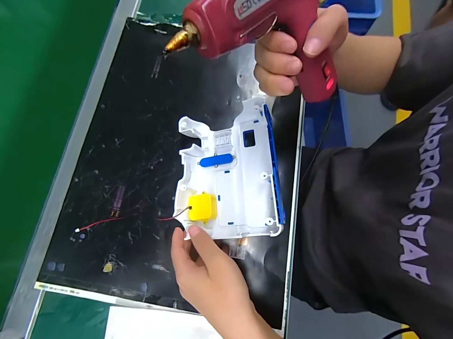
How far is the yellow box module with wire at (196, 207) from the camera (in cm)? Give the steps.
Edge pixels: (74, 229), (215, 217)
Actual size: about 20.8 cm
Apparent size = sqrt((215 - 74)^2 + (229 - 217)^2) = 142 px
Focal length: about 210 px
Depth = focal length * actual size / apparent size = 210 * 20.8 / 142 = 30.8 cm
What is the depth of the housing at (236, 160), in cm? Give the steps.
Edge pixels: (243, 100), (243, 237)
Actual size: about 19.4 cm
Apparent size = 237 - 100 = 137 px
Depth = focal length * actual size / apparent size = 210 * 19.4 / 137 = 29.7 cm
